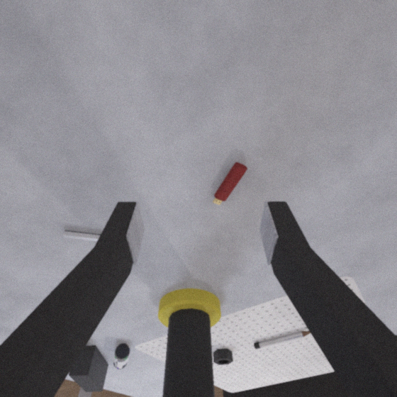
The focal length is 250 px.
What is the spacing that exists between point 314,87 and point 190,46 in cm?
9.2

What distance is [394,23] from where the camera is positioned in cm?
15.6

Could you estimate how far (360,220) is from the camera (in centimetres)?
26.4

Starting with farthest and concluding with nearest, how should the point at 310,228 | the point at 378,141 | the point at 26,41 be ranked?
the point at 310,228
the point at 378,141
the point at 26,41

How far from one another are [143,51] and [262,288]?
0.311m

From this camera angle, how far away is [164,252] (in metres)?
0.290

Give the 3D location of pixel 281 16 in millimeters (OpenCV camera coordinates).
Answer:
(51, -112, 152)

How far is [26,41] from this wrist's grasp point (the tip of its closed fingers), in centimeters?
16.0

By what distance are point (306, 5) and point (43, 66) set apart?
17.2cm

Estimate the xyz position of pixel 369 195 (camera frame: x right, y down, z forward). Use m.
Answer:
(0.167, -0.003, 0.242)

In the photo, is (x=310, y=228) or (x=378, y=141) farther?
(x=310, y=228)

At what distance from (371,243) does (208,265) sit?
0.192 metres

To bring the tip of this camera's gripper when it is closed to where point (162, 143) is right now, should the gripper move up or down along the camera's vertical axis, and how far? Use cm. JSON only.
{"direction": "up", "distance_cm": 5.3}

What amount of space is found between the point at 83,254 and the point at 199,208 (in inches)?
5.99

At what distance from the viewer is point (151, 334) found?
16.83 inches

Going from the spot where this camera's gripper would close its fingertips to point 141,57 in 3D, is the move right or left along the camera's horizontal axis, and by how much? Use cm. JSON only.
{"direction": "left", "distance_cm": 3.9}

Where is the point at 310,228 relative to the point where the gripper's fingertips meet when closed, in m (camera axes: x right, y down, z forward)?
(0.121, 0.024, 0.154)

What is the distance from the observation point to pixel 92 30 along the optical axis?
0.155 m

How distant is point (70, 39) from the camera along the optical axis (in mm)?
158

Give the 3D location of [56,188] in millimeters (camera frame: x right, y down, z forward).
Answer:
(-131, -10, 230)

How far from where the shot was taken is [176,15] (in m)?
0.151

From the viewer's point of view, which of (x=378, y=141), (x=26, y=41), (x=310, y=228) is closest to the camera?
(x=26, y=41)

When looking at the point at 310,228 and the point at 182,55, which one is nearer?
the point at 182,55

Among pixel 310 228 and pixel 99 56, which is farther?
pixel 310 228

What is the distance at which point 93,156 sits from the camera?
21.0 cm

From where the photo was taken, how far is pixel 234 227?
0.267 m

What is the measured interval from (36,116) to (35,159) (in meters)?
0.040
